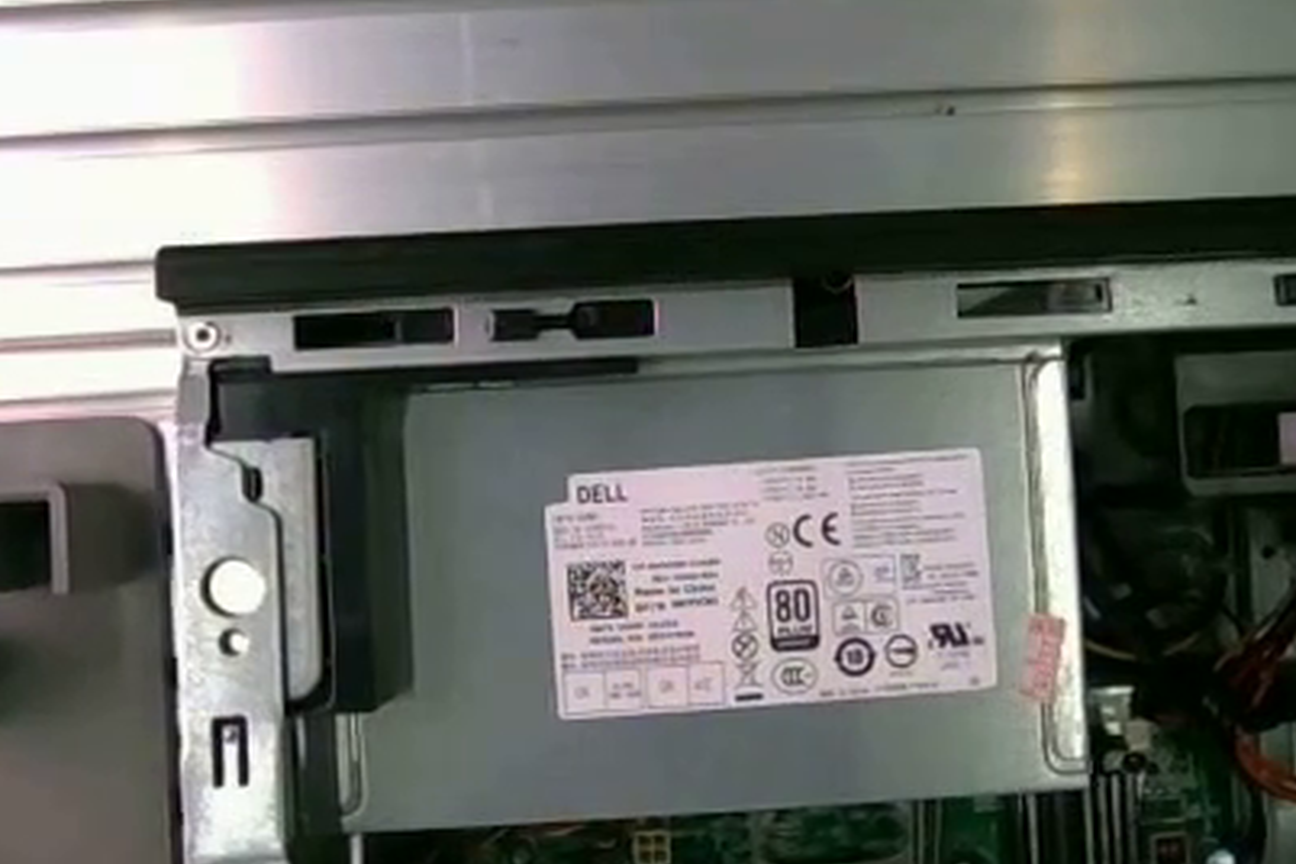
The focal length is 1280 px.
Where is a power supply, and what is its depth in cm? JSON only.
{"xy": [714, 623], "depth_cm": 22.2}
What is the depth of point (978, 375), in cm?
22.3
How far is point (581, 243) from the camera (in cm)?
21.3
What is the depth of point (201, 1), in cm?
38.3
